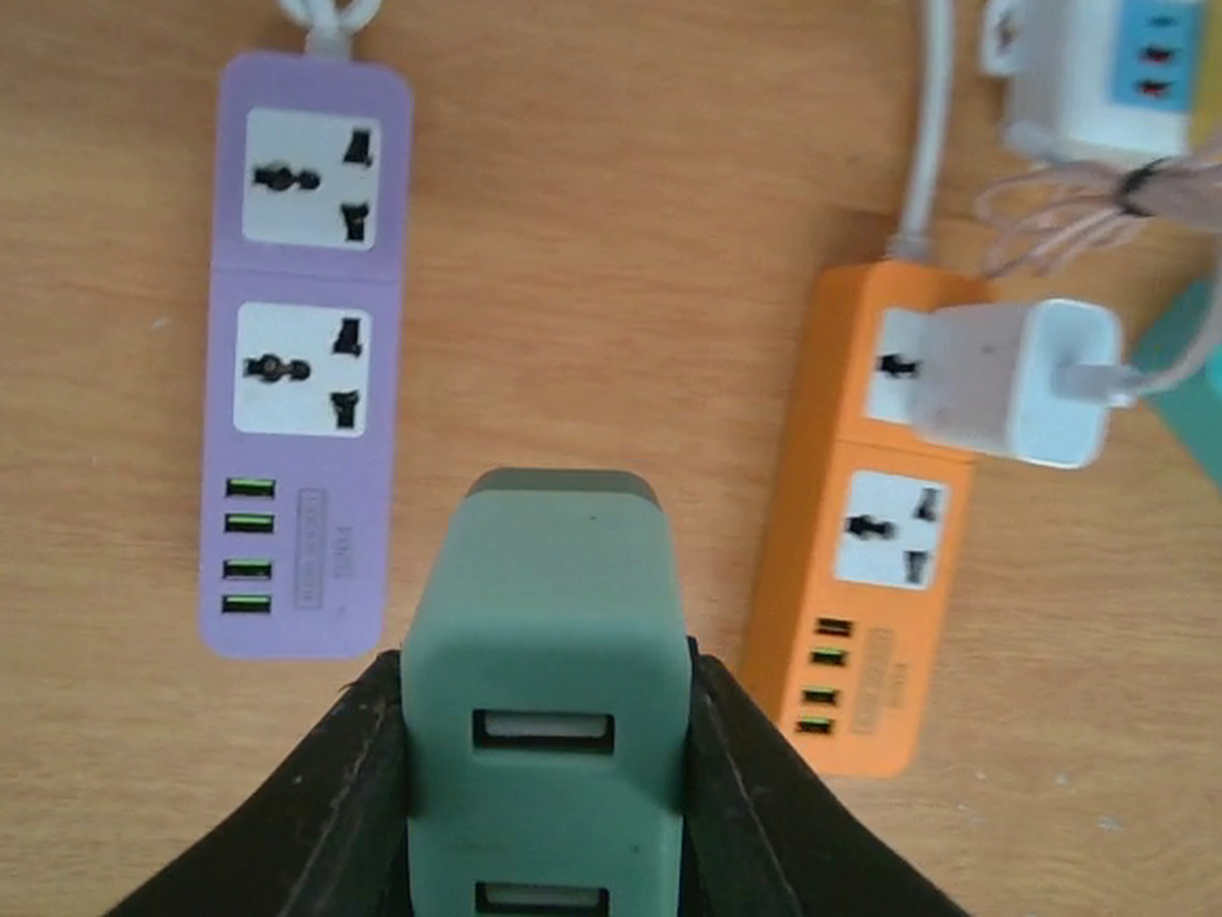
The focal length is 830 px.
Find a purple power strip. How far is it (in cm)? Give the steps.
Position in the image: (312, 129)
Edge pixels: (288, 657), (318, 59)
Apparent span = √((318 − 288)² + (657 − 59)²) = 599 px
Real span ≈ 15.7 cm
Distance = focal length × real span / apparent span = 830 × 15.7 / 599 = 21.8 cm
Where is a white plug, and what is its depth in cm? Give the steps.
Position in the image: (1019, 381)
Edge pixels: (921, 354), (1119, 395)
Apparent span = √((1119 − 921)² + (395 − 354)²) = 202 px
Real span ≈ 5.4 cm
Distance = focal length × real span / apparent span = 830 × 5.4 / 202 = 22.2 cm
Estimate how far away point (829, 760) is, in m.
0.253
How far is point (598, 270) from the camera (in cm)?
25.8
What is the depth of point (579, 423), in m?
0.261
